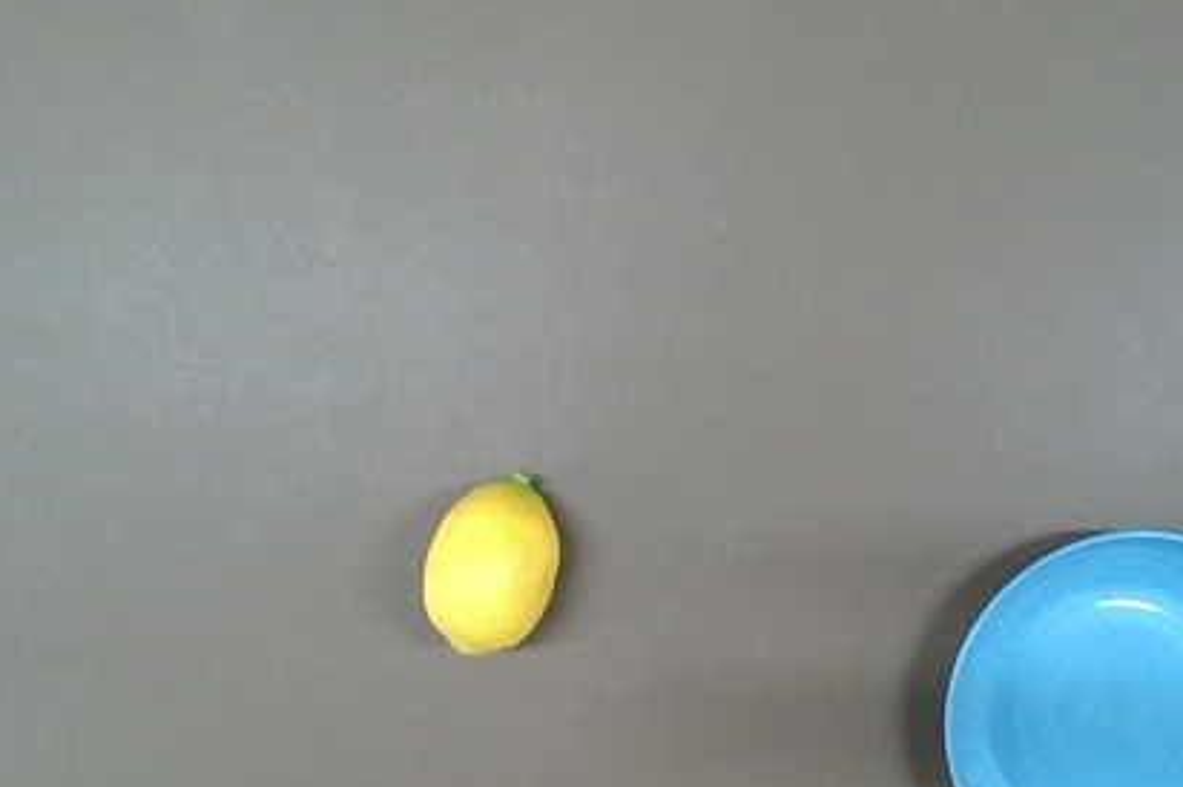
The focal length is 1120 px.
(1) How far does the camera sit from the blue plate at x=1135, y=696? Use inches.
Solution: ~23.2 inches.
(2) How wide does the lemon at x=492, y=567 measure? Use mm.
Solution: ~64 millimetres.
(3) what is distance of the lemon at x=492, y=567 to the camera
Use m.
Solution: ~0.529 metres.
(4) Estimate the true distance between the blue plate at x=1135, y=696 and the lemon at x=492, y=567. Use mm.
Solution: ~346 millimetres.
